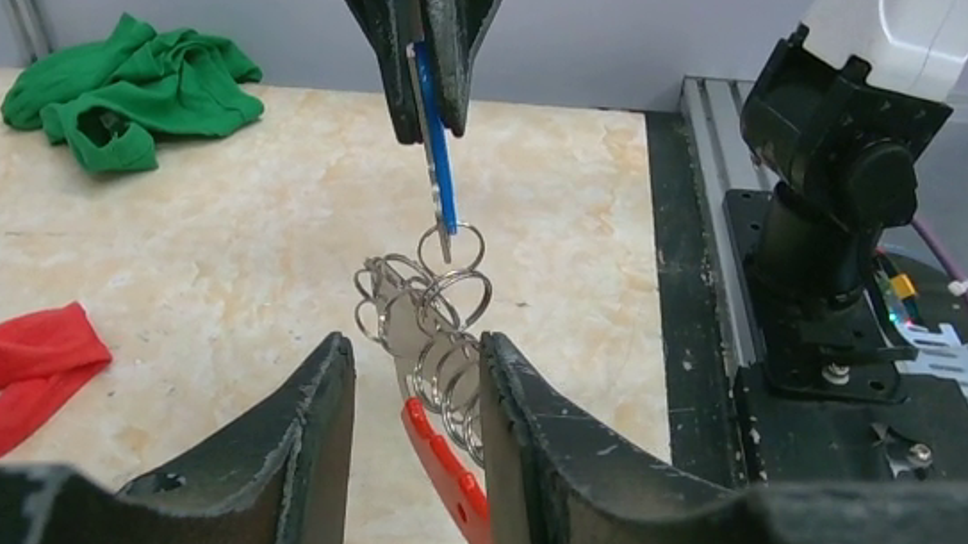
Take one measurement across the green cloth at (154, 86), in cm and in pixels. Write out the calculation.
Physical size ≈ 20.4 cm
Endpoints: (50, 142), (233, 45)
Size in pixels = √((233 − 50)² + (142 − 45)²) = 207 px
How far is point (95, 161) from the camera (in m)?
0.54
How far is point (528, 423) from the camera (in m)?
0.09
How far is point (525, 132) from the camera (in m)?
0.62
